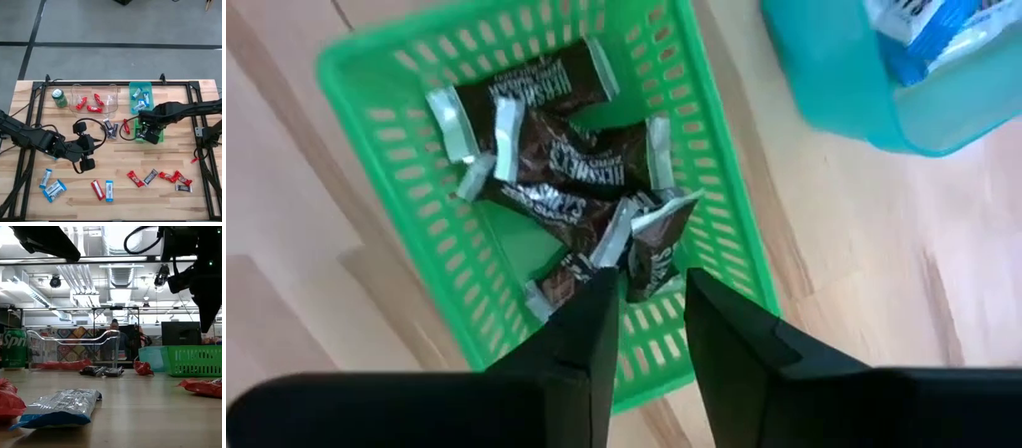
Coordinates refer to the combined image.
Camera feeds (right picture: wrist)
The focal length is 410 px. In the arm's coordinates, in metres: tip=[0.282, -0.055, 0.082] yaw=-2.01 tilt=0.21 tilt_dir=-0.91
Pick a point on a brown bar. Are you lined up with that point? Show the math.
Brown bar: at (655, 243)
Going straight down, the gripper lands at: (635, 241)
Offset right in the picture ≈ 0.007 m
Offset up in the picture ≈ -0.001 m
Picture right, in the arm's axes = (cos(yaw), sin(yaw)) = (cos(-2.01), sin(-2.01)) = (-0.425, -0.905)
Picture up, in the arm's axes = (-sin(yaw), cos(yaw)) = (0.905, -0.425)
Move = offset right · picture right + offset up · picture up = 0.007 · (-0.425, -0.905) + (-0.001) · (0.905, -0.425) = (-0.004, -0.006) m
Target = tip + move = (0.282, -0.055) + (-0.004, -0.006) = (0.278, -0.061) m
Distance to move = √((-0.004)² + (-0.006)²) = 0.007 m
Lined up (within 0.02 m)? 0.007 < 0.02, so yes
